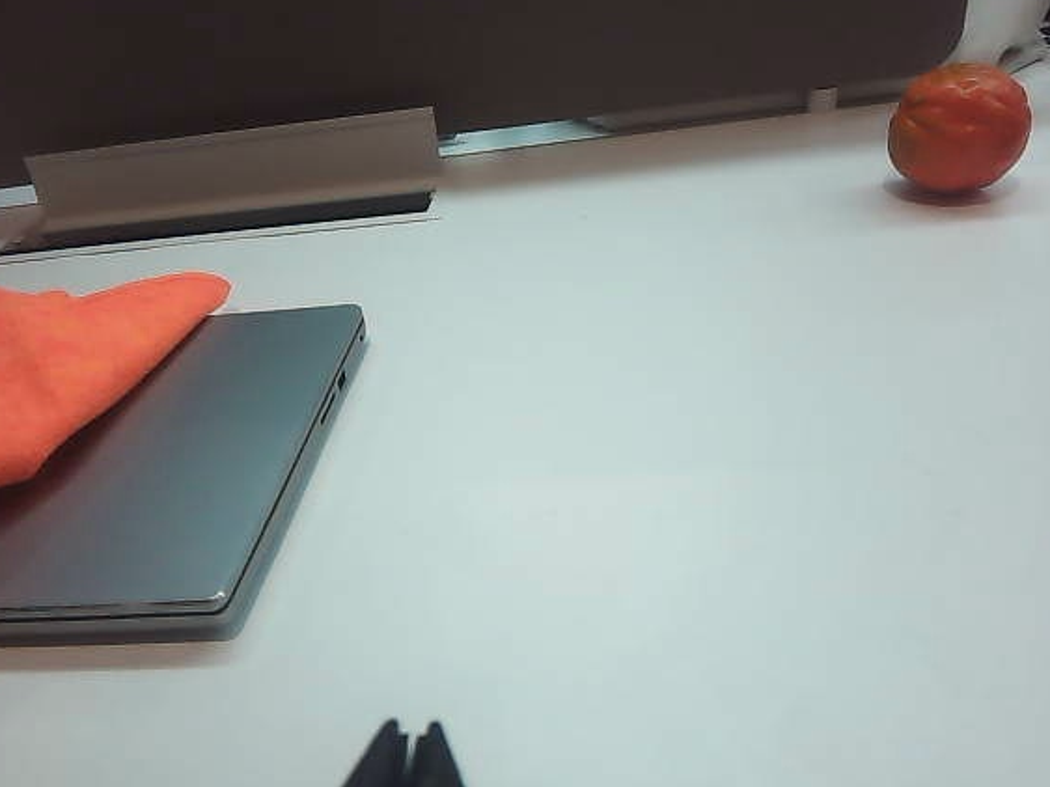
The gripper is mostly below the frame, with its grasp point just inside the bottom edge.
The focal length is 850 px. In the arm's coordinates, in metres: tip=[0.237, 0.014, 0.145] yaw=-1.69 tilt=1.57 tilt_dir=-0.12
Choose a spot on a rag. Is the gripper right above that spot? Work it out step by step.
Rag: at (17, 375)
Where the gripper would land: below the image
Error right in the image ≈ -0.228 m
Error up in the image ≈ 0.280 m
Image right, in the arm's axes = (cos(yaw), sin(yaw)) = (cos(-1.69), sin(-1.69)) = (-0.119, -0.993)
Image up, in the arm's axes = (-sin(yaw), cos(yaw)) = (0.993, -0.119)
Move = error right · image right + error up · image up = -0.228 · (-0.119, -0.993) + 0.280 · (0.993, -0.119) = (0.305, 0.193) m
Target = tip + move = (0.237, 0.014) + (0.305, 0.193) = (0.542, 0.207) m
Length of the move = √(0.305² + 0.193²) = 0.361 m
Lined up (within 0.02 m)? 0.361 ≥ 0.02, so no
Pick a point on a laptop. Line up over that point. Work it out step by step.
Laptop: at (168, 469)
Where the gripper would land: below the image
Error right in the image ≈ -0.151 m
Error up in the image ≈ 0.238 m
Image right, in the arm's axes = (cos(yaw), sin(yaw)) = (cos(-1.69), sin(-1.69)) = (-0.119, -0.993)
Image up, in the arm's axes = (-sin(yaw), cos(yaw)) = (0.993, -0.119)
Move = error right · image right + error up · image up = -0.151 · (-0.119, -0.993) + 0.238 · (0.993, -0.119) = (0.254, 0.122) m
Target = tip + move = (0.237, 0.014) + (0.254, 0.122) = (0.491, 0.136) m
Length of the move = √(0.254² + 0.122²) = 0.282 m
Lined up before moving (within 0.02 m)? 0.282 ≥ 0.02, so no
